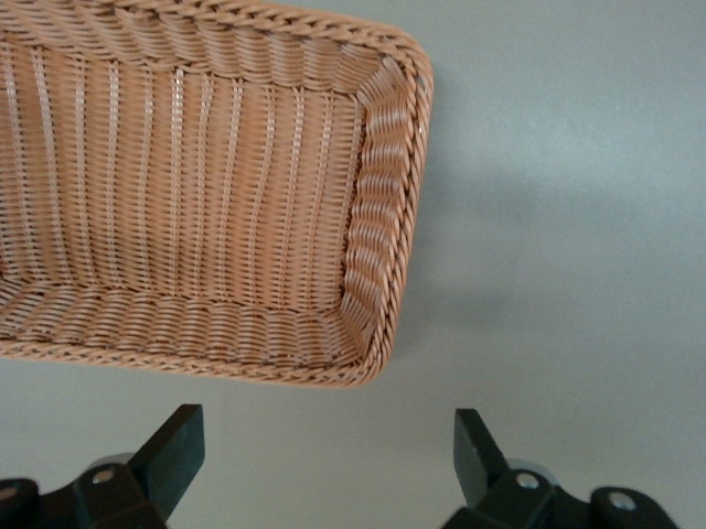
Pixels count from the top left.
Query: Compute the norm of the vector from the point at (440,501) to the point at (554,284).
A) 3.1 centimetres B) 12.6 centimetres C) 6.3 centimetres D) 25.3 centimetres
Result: D) 25.3 centimetres
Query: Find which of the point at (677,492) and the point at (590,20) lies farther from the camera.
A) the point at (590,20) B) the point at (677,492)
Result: B) the point at (677,492)
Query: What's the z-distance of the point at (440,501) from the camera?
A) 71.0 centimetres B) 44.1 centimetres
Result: B) 44.1 centimetres
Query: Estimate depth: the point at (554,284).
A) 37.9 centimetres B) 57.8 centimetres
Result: A) 37.9 centimetres
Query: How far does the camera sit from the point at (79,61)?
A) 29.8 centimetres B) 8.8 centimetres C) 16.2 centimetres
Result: A) 29.8 centimetres
